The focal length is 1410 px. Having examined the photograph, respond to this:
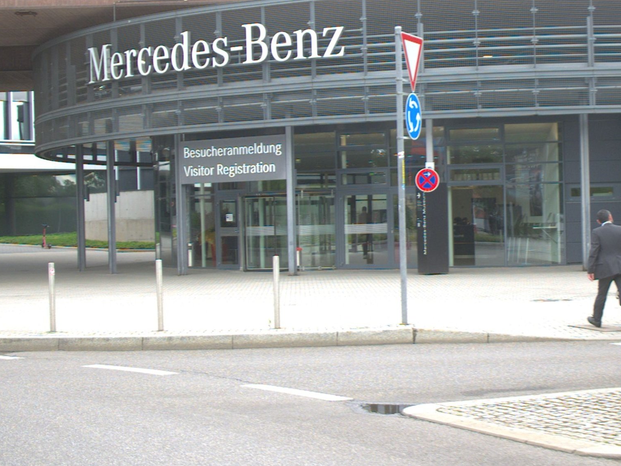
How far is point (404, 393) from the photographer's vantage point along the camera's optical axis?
12.6m

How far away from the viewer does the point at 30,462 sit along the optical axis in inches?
355

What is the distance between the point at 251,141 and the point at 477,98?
7031 mm

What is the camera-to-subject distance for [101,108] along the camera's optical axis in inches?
1622

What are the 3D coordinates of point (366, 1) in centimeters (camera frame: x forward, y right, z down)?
(4042, 163, -662)

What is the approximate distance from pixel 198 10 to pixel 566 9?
11766mm

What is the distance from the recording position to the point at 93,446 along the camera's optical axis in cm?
965

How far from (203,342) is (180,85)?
73.3 ft

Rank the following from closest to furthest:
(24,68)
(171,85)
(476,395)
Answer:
1. (476,395)
2. (171,85)
3. (24,68)

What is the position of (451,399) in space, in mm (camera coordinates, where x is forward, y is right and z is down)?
(12145, 1218, 1427)

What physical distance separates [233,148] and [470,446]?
29963 mm

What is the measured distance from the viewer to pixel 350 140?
40040mm

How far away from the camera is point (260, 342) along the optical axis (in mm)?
16831

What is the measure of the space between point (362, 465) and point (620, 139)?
30.9 meters

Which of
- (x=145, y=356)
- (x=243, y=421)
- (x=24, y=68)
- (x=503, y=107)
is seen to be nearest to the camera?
(x=243, y=421)

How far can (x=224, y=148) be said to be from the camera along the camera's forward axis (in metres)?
39.3

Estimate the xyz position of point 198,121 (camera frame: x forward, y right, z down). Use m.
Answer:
(38.20, -3.03, -3.00)

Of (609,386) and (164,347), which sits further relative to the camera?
(164,347)

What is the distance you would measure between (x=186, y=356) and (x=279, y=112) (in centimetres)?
2081

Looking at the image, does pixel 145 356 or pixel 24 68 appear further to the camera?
pixel 24 68

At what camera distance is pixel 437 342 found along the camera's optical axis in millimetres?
16729

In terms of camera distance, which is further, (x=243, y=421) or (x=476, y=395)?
(x=476, y=395)

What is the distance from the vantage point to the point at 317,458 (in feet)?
30.0
